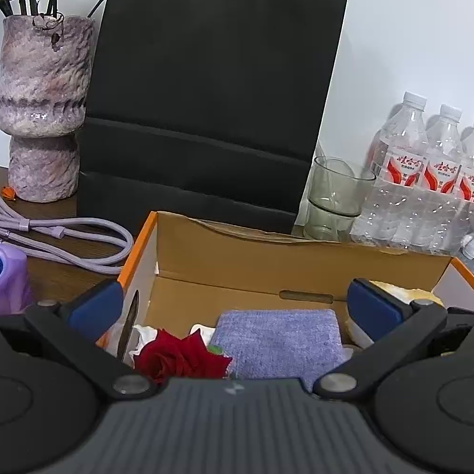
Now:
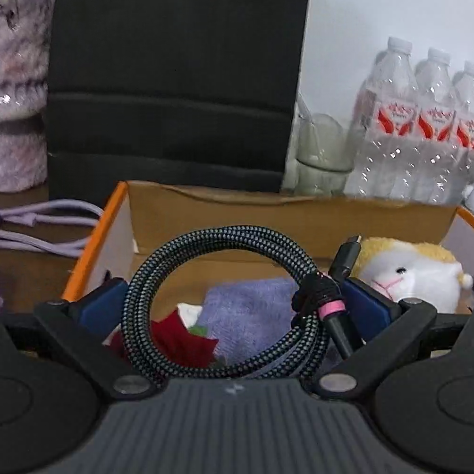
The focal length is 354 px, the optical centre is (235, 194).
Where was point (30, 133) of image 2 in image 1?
[63, 150]
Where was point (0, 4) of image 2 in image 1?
[46, 25]
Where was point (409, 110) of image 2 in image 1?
[417, 163]
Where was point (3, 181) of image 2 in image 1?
[31, 191]
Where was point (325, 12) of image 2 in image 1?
[348, 64]
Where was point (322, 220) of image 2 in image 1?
[327, 261]
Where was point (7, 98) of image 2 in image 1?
[45, 115]
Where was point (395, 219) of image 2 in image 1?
[394, 265]
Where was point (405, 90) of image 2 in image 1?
[415, 144]
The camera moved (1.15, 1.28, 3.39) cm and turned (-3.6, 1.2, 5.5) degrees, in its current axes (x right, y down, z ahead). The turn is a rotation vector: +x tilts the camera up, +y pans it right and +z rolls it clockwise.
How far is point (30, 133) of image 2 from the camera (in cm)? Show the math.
Same point in image 1: (63, 150)
Lens distortion: too large to triangulate
Depth ≈ 37.2 cm
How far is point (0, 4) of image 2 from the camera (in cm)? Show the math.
Same point in image 1: (46, 25)
Lens distortion: too large to triangulate
Depth ≈ 26.9 cm
